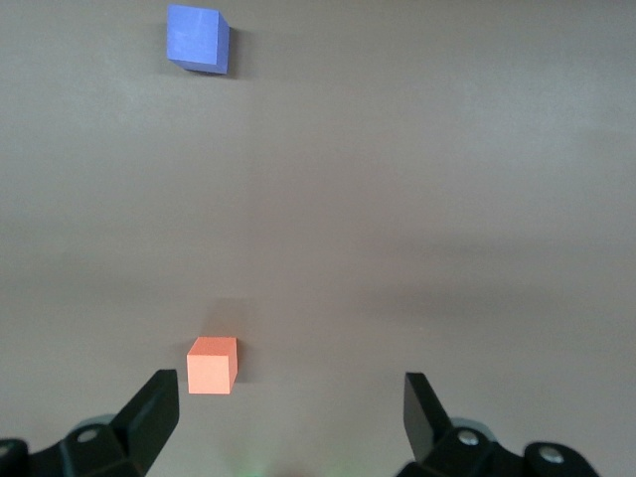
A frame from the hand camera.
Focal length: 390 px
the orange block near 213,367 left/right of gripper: Left.
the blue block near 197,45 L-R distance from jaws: 0.13 metres left.
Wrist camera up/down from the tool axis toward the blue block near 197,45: Up.
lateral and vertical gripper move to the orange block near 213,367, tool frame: 0.14 metres left / 0.17 metres down.
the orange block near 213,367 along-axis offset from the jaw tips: 0.37 metres.
